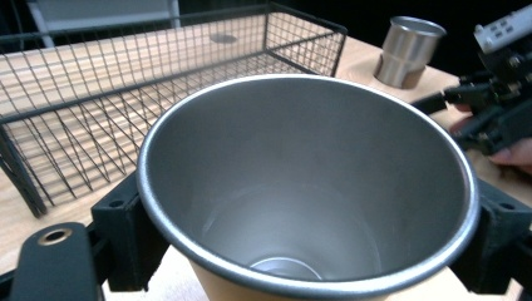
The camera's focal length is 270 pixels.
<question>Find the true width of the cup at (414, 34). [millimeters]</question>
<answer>About 68 millimeters</answer>
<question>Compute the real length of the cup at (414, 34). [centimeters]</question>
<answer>About 10.8 centimeters</answer>
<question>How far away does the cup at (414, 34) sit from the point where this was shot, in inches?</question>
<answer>About 14.4 inches</answer>
